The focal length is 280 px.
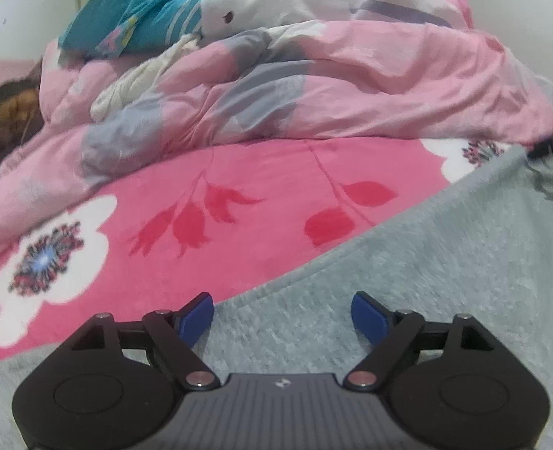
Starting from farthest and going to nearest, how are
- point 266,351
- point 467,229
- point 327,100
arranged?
point 327,100
point 467,229
point 266,351

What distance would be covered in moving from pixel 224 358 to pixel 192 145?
0.380 meters

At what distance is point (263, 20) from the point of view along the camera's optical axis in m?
0.396

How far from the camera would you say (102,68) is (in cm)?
42.8

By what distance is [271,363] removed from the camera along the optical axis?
4.70 inches

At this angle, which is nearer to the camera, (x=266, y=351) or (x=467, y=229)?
(x=266, y=351)

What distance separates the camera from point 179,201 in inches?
11.67

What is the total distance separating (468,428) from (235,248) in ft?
0.660

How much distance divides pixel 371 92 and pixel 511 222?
0.293 meters

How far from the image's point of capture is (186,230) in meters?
0.252

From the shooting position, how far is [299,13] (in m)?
0.395

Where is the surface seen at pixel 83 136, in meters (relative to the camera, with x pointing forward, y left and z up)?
(0.338, 0.304, 0.141)

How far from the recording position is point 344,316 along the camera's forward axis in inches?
5.19

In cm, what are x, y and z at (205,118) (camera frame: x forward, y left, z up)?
(40.3, 11.2, 16.8)

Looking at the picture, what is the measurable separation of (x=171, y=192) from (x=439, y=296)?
0.300 metres

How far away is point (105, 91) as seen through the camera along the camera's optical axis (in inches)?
17.16

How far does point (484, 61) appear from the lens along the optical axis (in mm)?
329

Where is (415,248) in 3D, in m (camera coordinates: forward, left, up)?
(0.165, -0.092, -0.015)

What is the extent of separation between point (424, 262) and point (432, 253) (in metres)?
0.011

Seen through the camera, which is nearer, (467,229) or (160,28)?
(467,229)

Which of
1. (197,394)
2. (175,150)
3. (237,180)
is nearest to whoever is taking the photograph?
(197,394)

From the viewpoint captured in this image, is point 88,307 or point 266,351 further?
point 88,307

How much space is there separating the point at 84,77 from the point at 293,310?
2.016 ft
